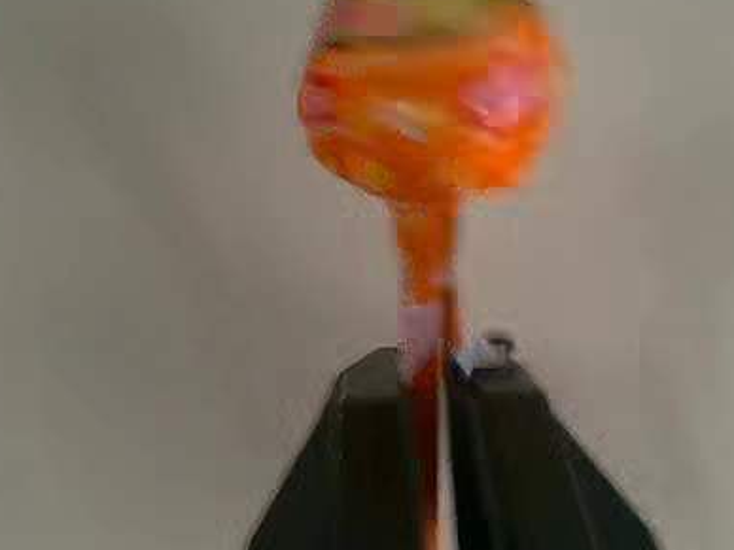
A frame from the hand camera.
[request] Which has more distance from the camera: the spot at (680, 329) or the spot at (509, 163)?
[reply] The spot at (680, 329) is farther.
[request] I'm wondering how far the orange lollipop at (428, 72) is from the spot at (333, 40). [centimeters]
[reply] Around 1.1 cm.
